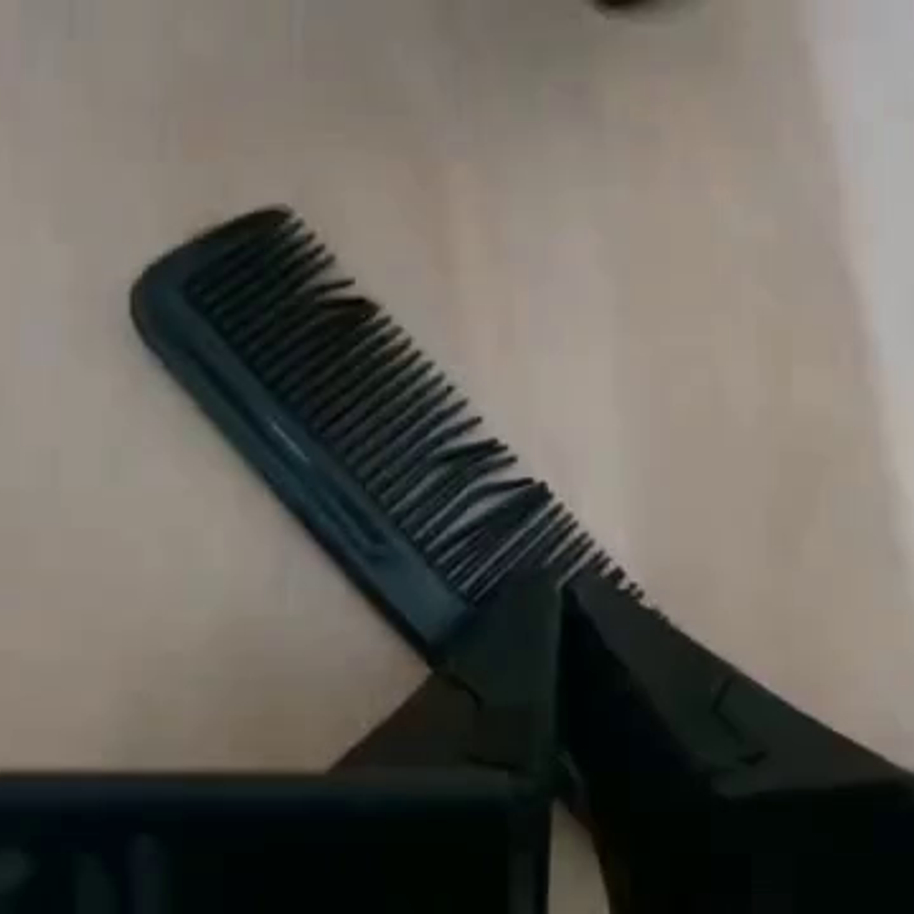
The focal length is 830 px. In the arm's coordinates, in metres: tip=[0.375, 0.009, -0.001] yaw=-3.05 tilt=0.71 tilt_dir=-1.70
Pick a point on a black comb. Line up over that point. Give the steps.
Black comb: at (354, 440)
Going straight down, the gripper lands at: (533, 612)
Error right in the picture ≈ -0.026 m
Error up in the picture ≈ 0.023 m
Picture right, in the arm's axes = (cos(yaw), sin(yaw)) = (cos(-3.05), sin(-3.05)) = (-0.996, -0.091)
Picture up, in the arm's axes = (-sin(yaw), cos(yaw)) = (0.091, -0.996)
Move = error right * picture right + error up * picture up = -0.026 * (-0.996, -0.091) + 0.023 * (0.091, -0.996) = (0.028, -0.021) m
Goal = tip + move = (0.375, 0.009) + (0.028, -0.021) = (0.403, -0.012) m
Distance to move = sqrt(0.028^2 + (-0.021)^2) = 0.035 m
Lined up before moving (within 0.02 m)? 0.035 >= 0.02, so no
